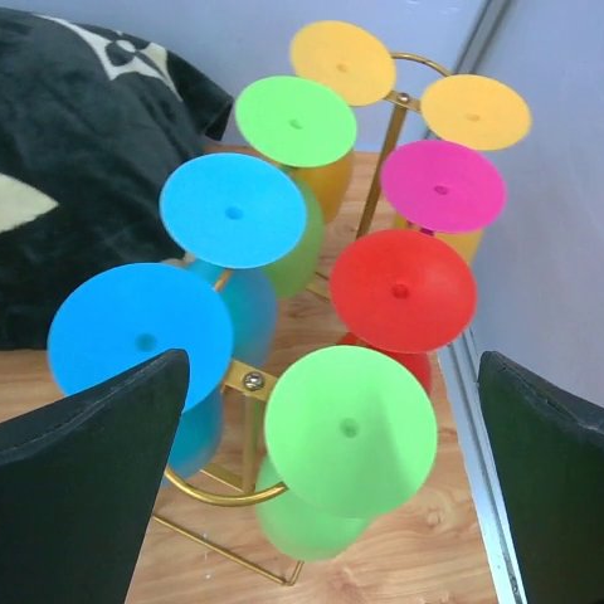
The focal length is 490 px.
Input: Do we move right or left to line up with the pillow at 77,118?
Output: Left
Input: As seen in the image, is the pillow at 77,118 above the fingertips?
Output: Yes
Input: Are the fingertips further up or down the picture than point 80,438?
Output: Up
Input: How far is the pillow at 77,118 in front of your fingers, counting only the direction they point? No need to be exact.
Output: 29 cm
